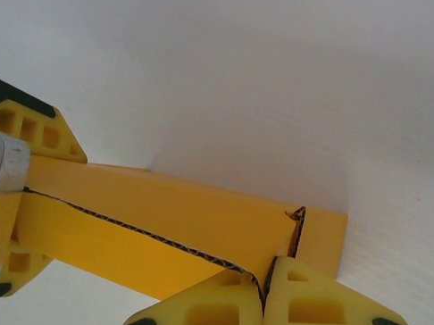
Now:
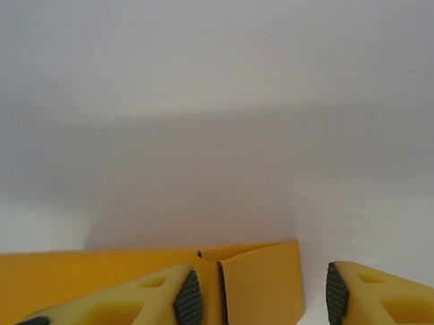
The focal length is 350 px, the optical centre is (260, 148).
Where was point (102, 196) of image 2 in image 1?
[185, 137]
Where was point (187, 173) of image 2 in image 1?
[272, 144]
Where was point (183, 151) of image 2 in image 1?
[275, 122]
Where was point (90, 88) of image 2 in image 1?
[201, 32]
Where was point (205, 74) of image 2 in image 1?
[320, 55]
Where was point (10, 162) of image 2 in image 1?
[108, 76]
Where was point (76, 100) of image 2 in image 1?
[184, 38]
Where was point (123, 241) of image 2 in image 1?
[193, 184]
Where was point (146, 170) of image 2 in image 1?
[234, 127]
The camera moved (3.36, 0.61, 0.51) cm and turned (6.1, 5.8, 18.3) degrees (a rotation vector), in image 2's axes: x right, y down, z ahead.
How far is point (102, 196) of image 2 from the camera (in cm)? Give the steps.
Same point in image 1: (185, 137)
Lens distortion: small
With the camera's turn undone = (185, 137) rotated by (-6.1, -5.8, -18.3) degrees = (153, 205)
Disparity in x = 153 - 102 = 51 px
Pixels from centre = 153 - 260 = -107 px
Depth = (focal length × move right - pixels from centre × move ahead) / disparity = (350 × 3.36 - (-107) × 0.51) / 51 = (1176 - (-54.57)) / 51 = 1230.57 / 51 = 24.1 cm
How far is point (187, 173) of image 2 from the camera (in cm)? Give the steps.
Same point in image 1: (272, 144)
Lens distortion: small
With the camera's turn undone = (272, 144) rotated by (-6.1, -5.8, -18.3) degrees = (241, 183)
Disparity in x = 241 - 187 = 54 px
Pixels from centre = 241 - 260 = -19 px
Depth = (focal length × move right - pixels from centre × move ahead) / disparity = (350 × 3.36 - (-19) × 0.51) / 54 = (1176 - (-9.69)) / 54 = 1185.69 / 54 = 22.0 cm
